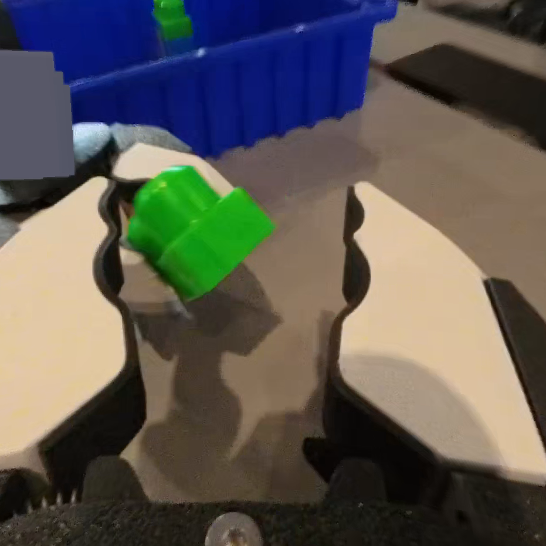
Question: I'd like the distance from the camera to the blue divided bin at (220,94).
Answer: 0.367 metres

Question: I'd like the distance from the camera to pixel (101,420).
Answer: 0.068 metres

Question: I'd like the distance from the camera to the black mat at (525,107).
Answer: 0.447 metres

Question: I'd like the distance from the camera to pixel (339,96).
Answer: 0.427 metres

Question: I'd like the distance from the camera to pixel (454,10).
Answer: 2.521 metres

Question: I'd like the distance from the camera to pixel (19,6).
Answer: 0.452 metres

